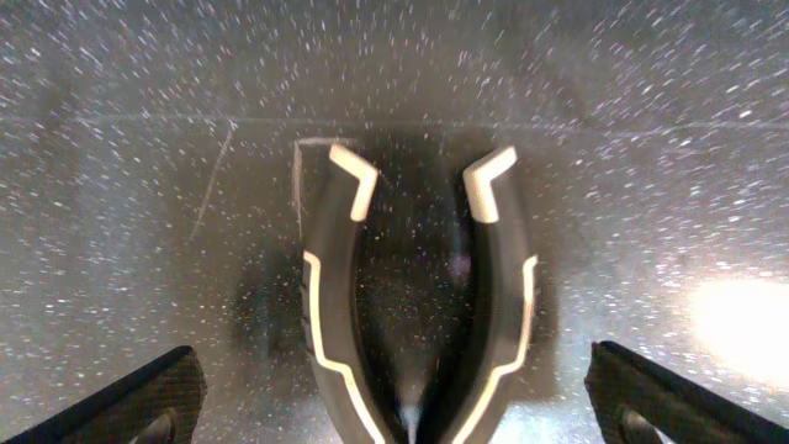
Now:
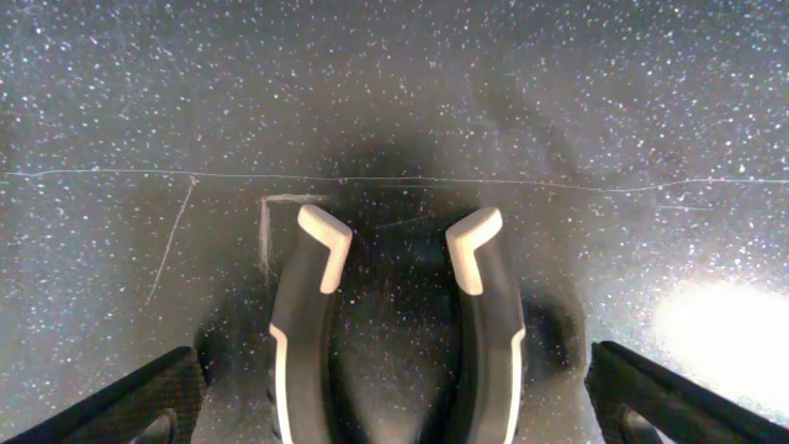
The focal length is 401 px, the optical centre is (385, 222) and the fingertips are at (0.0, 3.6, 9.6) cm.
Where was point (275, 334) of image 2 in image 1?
[309, 259]
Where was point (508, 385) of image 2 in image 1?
[520, 306]
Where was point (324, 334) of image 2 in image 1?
[354, 262]
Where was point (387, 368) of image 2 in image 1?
[409, 300]
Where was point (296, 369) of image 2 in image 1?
[328, 290]
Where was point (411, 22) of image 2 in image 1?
out of view
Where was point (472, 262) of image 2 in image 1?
[488, 192]
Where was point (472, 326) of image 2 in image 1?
[487, 254]
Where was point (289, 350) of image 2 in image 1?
[322, 274]
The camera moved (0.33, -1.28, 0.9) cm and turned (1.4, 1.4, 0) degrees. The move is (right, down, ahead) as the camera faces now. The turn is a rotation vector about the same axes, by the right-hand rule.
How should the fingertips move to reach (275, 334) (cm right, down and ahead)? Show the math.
In image 1: (309, 259)
Lens distortion: small
With the camera's turn undone = (309, 259) rotated by (-1.4, -1.4, 0) degrees = (299, 269)
Parallax in y = 269 − 334 = -65 px
Pixels from centre = 269 − 222 = 47 px
Depth = (focal length × move down − pixels from centre × move ahead) ÷ parallax = (401 × (-1.28) − 47 × 0.9) ÷ (-65) = (-513.28 − 42.3) ÷ (-65) = -555.58 ÷ (-65) = 8.5 cm
Right of the camera = (x − centre x) × depth ÷ focal length = (275 − 385) × 8.5 ÷ 401 = -2.3 cm
Down from the camera = (y − centre y) × depth ÷ focal length = (334 − 222) × 8.5 ÷ 401 = 2.4 cm
Offset = (right, down, depth) − fingertips = (-2.3, 2.4, 8.5) − (0.0, 3.6, 9.6) = (-2.3, -1.2, -1.1) cm
Would closing now pinch that exact spot? maybe
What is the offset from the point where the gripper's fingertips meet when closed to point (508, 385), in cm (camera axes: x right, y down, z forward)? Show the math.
In image 1: (520, 306)
Lens distortion: small
With the camera's turn undone = (520, 306) rotated by (-1.4, -1.4, 0) degrees = (510, 316)
Parallax in y = 316 − 385 = -69 px
Pixels from centre = 316 − 222 = 94 px
Depth = (focal length × move down − pixels from centre × move ahead) ÷ parallax = (401 × (-1.28) − 94 × 0.9) ÷ (-69) = (-513.28 − 84.6) ÷ (-69) = -597.88 ÷ (-69) = 8.7 cm
Right of the camera = (x − centre x) × depth ÷ focal length = (508 − 385) × 8.7 ÷ 401 = 2.7 cm
Down from the camera = (y − centre y) × depth ÷ focal length = (385 − 222) × 8.7 ÷ 401 = 3.5 cm
Offset = (right, down, depth) − fingertips = (2.7, 3.5, 8.7) − (0.0, 3.6, 9.6) = (2.7, -0.1, -0.9) cm
Would closing now pinch that exact spot? maybe
